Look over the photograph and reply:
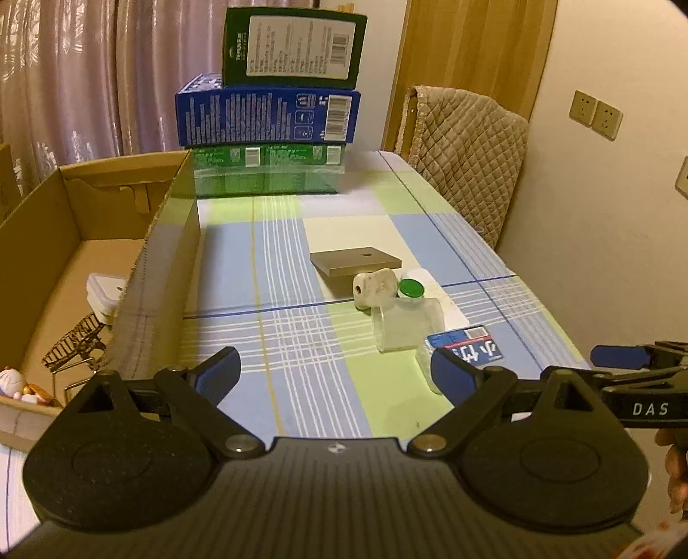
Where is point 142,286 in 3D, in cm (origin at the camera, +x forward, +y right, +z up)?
(19.7, -13.6, -1.0)

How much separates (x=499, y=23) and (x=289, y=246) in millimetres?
789

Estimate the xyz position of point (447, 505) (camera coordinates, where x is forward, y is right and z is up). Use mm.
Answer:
(41, 19, -39)

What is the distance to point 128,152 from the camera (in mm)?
1173

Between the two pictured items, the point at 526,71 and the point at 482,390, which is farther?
the point at 526,71

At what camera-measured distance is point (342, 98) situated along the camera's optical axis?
43.5cm

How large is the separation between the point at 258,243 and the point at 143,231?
0.558ft

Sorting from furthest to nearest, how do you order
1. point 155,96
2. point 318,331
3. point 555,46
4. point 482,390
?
point 155,96 → point 555,46 → point 318,331 → point 482,390

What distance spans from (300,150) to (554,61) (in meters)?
0.841

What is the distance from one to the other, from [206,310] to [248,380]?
0.329 ft

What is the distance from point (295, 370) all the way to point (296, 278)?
4.99 inches

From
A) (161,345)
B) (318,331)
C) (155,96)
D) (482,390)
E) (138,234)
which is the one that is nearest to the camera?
(482,390)

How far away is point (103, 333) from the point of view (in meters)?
0.272

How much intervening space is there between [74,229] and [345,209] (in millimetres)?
436

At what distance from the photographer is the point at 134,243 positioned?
0.391 m

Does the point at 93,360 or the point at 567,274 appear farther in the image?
the point at 567,274

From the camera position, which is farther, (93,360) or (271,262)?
(271,262)

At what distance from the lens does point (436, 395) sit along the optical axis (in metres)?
0.285

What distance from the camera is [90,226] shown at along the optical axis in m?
0.368

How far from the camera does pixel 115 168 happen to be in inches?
12.74

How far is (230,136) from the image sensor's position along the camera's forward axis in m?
0.436

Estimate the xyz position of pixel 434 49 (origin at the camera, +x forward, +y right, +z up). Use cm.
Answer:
(59.1, 22.7, 51.9)

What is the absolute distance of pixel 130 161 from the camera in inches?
12.76
